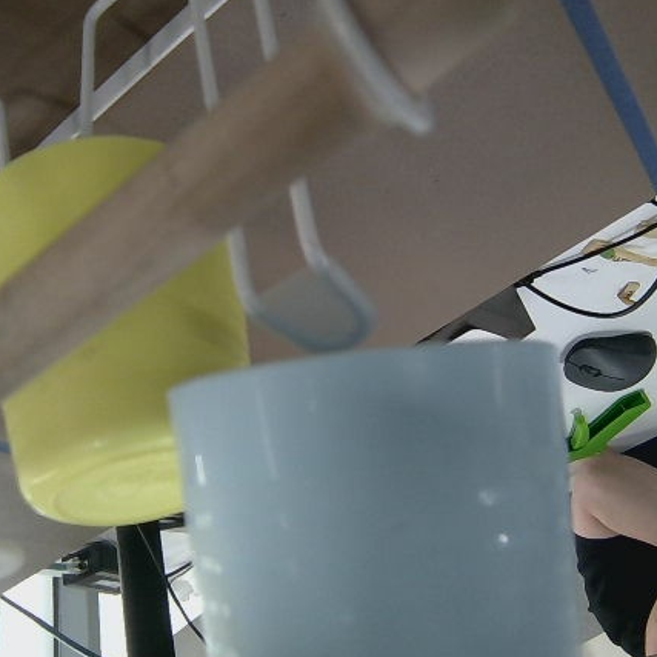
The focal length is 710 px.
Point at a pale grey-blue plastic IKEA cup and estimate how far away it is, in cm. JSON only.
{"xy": [376, 493], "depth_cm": 9.4}
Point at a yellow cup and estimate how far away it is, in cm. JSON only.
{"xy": [94, 451], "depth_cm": 15.4}
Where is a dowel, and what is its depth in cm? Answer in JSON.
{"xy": [426, 8], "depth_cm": 7.3}
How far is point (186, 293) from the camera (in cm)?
17.3
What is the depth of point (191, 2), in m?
0.24
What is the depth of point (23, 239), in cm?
17.5
